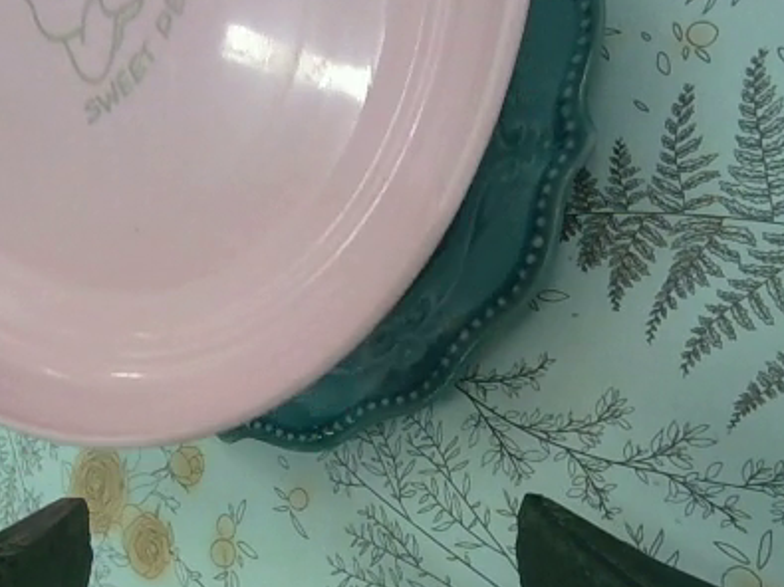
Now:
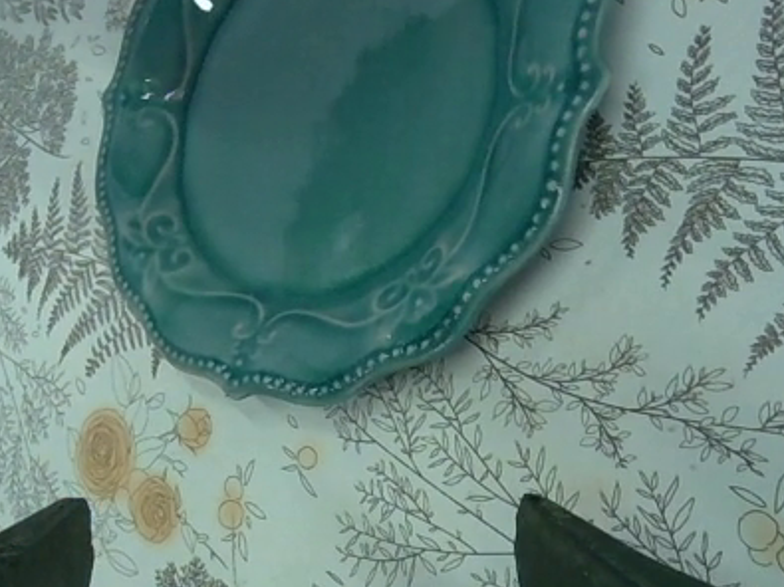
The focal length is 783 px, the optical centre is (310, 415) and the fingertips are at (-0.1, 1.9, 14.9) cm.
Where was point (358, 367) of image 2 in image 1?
[348, 415]
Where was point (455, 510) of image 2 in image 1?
[444, 556]
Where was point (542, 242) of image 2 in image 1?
[530, 294]
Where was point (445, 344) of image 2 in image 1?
[435, 392]
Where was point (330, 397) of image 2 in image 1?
[321, 443]
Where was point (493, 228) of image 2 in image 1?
[480, 282]
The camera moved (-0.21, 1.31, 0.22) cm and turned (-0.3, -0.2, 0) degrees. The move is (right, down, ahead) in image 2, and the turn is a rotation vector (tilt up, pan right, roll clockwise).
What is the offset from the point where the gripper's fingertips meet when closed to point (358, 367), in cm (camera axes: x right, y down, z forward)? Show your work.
Same point in image 1: (348, 415)
Lens distortion: small
Corrected for the turn = (348, 415) rotated by (0.3, 0.2, 0) degrees = (351, 411)
Shift in y = 411 - 367 = 44 px
Pixels from centre = 411 - 415 = -4 px
Depth = (focal length * move down - pixels from centre * move ahead) / shift = (783 * 1.31 - (-4) * 0.22) / 44 = (1025.73 - (-0.88)) / 44 = 1026.61 / 44 = 23.3 cm
Right of the camera = (x - centre x) * depth / focal length = (358 - 310) * 23.3 / 783 = 1.4 cm
Down from the camera = (y - centre y) * depth / focal length = (367 - 415) * 23.3 / 783 = -1.4 cm
Offset = (right, down, depth) - fingertips = (1.4, -1.4, 23.3) - (-0.1, 1.9, 14.9) = (1.5, -3.3, 8.4) cm
If I closed now, would that point be between the fingertips? no
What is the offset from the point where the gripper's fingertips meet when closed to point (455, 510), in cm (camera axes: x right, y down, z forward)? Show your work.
Same point in image 1: (444, 556)
Lens distortion: small
Corrected for the turn = (444, 556) rotated by (0.3, 0.2, 0) degrees = (447, 552)
Shift in y = 552 - 510 = 42 px
Pixels from centre = 552 - 415 = 137 px
Depth = (focal length * move down - pixels from centre * move ahead) / shift = (783 * 1.31 - 137 * 0.22) / 42 = (1025.73 - 30.14) / 42 = 995.59 / 42 = 23.7 cm
Right of the camera = (x - centre x) * depth / focal length = (455 - 310) * 23.7 / 783 = 4.4 cm
Down from the camera = (y - centre y) * depth / focal length = (510 - 415) * 23.7 / 783 = 2.9 cm
Offset = (right, down, depth) - fingertips = (4.4, 2.9, 23.7) - (-0.1, 1.9, 14.9) = (4.5, 1.0, 8.8) cm
If I closed now, would that point be between the fingertips? no
